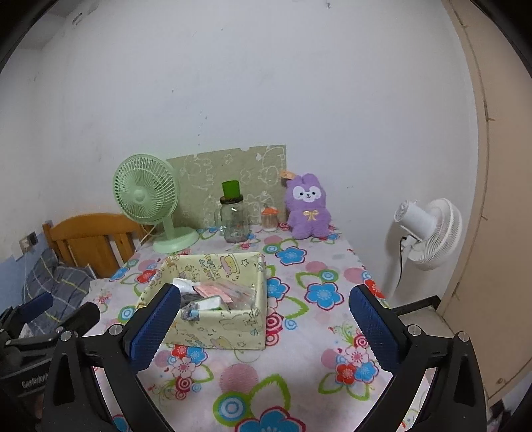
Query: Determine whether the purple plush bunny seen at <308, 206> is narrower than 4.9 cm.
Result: No.
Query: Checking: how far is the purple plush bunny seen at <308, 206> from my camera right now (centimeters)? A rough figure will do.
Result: Approx. 61 cm.
